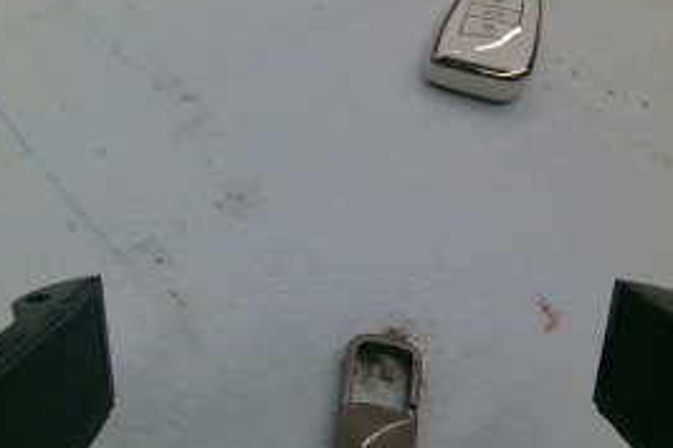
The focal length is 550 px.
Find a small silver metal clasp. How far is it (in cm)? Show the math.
Pixel: (375, 429)
Edge pixels: (343, 409), (416, 415)
Size in the image = sqrt((416 - 343)^2 + (415 - 409)^2) = 73 px
Real size ≈ 1.9 cm
Distance from the camera = focal length * real size / size in the image = 550 * 1.9 / 73 = 14.3 cm
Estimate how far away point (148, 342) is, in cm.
15.8
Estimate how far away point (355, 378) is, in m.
0.15
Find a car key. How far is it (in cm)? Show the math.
Pixel: (479, 64)
Edge pixels: (449, 17), (534, 56)
Size in the image = sqrt((534 - 449)^2 + (56 - 17)^2) = 94 px
Real size ≈ 3.8 cm
Distance from the camera = focal length * real size / size in the image = 550 * 3.8 / 94 = 22.2 cm
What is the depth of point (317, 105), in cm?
21.5
